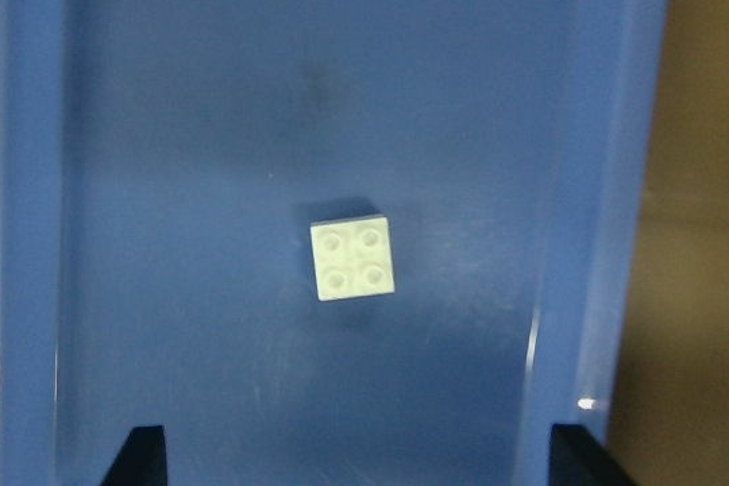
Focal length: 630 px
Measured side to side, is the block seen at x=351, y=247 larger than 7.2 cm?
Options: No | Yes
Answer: No
